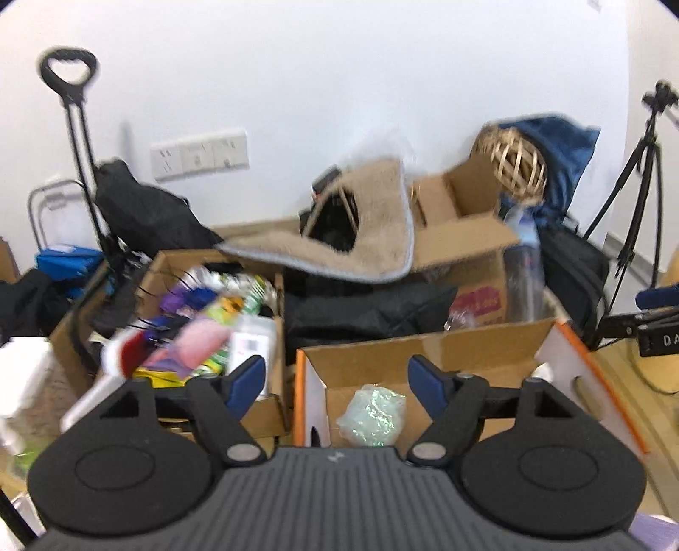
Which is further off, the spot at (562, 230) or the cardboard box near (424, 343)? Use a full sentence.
Comparing the spot at (562, 230) with the cardboard box near (424, 343), the object at greater depth is the spot at (562, 230).
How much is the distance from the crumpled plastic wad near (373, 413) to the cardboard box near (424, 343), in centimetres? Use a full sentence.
The crumpled plastic wad near (373, 413) and the cardboard box near (424, 343) sit about 10.4 cm from each other.
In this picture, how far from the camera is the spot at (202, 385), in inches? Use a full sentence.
The spot at (202, 385) lies at roughly 3.6 in from the camera.
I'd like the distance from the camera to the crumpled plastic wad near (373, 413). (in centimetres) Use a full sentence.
In camera coordinates, the crumpled plastic wad near (373, 413) has a depth of 27.1 cm.
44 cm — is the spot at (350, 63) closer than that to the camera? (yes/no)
no
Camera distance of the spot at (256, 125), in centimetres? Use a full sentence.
The z-distance from the camera to the spot at (256, 125) is 67.4 cm.
